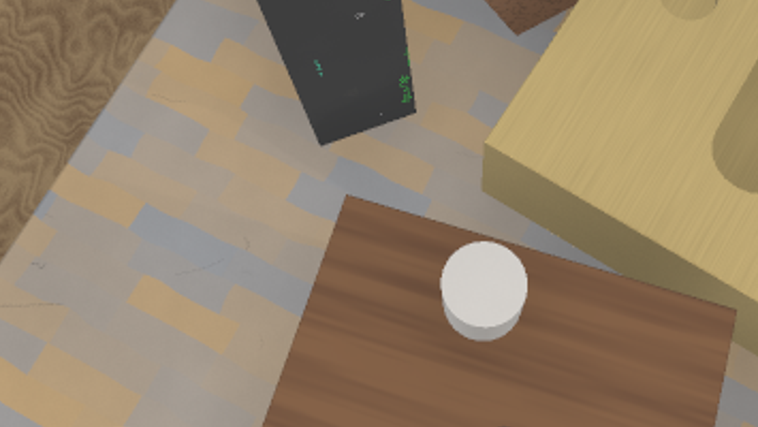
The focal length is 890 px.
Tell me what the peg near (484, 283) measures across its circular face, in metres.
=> 0.02 m
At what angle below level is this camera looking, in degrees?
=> 73°
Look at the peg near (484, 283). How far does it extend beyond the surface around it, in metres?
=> 0.02 m
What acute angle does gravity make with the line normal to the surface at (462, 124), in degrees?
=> 0°
